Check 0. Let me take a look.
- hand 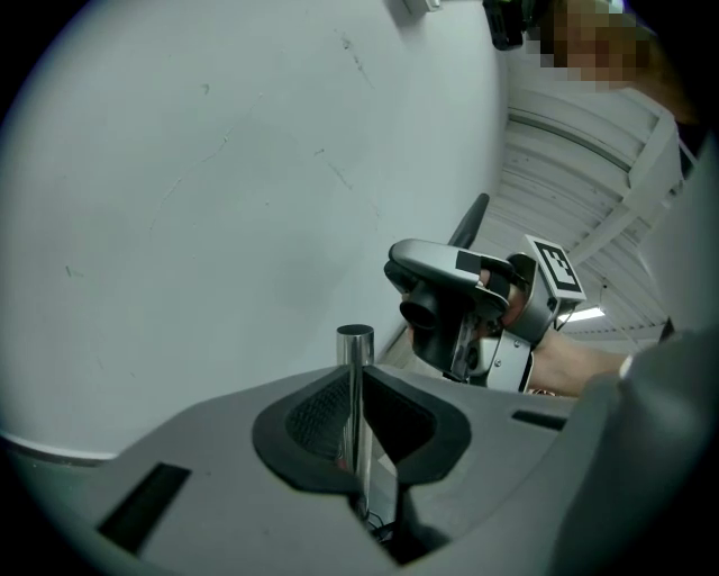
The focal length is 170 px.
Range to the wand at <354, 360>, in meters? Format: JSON {"result_m": 0.101}
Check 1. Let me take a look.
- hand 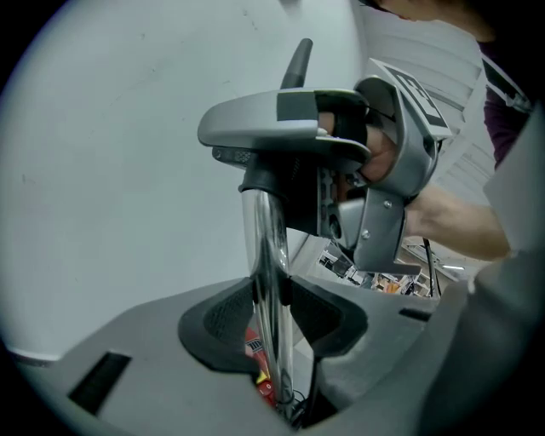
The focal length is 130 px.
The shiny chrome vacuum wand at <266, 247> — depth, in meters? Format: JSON {"result_m": 0.085}
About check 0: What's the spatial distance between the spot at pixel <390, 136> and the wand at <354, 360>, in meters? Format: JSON {"result_m": 0.373}
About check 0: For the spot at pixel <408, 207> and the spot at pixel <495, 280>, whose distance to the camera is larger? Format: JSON {"result": "spot at pixel <408, 207>"}
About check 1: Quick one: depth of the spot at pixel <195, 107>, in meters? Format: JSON {"result_m": 0.150}
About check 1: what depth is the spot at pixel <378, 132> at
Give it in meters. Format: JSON {"result_m": 0.072}
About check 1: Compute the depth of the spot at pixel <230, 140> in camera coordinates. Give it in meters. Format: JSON {"result_m": 0.088}
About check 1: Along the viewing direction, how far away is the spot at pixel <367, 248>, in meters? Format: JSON {"result_m": 0.087}
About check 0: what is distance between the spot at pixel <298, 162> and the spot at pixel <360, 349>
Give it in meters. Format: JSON {"result_m": 0.235}
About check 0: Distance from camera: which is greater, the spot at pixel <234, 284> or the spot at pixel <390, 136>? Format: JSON {"result": "spot at pixel <390, 136>"}
